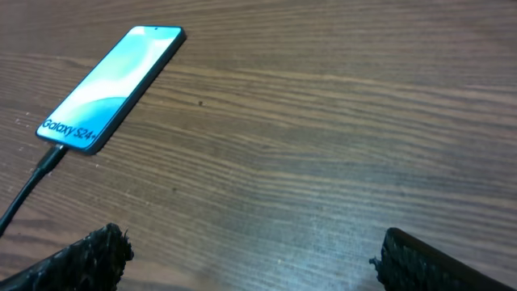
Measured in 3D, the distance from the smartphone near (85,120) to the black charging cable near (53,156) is 4 centimetres.
